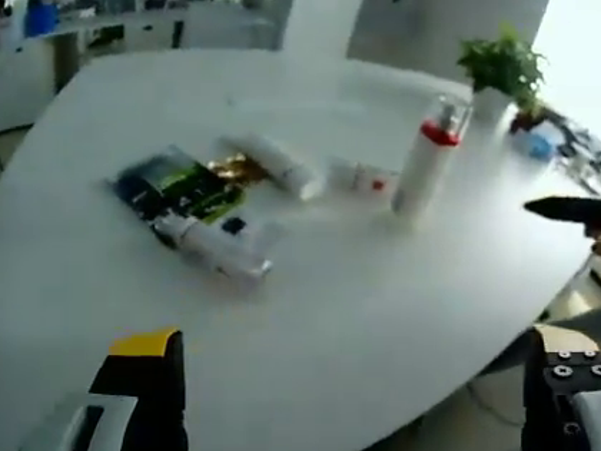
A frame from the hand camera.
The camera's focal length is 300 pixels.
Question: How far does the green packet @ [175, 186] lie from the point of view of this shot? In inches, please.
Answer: 13.4in

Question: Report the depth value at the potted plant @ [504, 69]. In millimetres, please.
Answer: 737mm

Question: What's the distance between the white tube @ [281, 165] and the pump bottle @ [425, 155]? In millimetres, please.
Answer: 173mm

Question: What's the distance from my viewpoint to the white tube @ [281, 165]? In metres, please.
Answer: 0.371m

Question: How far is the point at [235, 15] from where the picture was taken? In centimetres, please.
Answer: 99.5cm

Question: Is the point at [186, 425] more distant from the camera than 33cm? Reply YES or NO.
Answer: NO

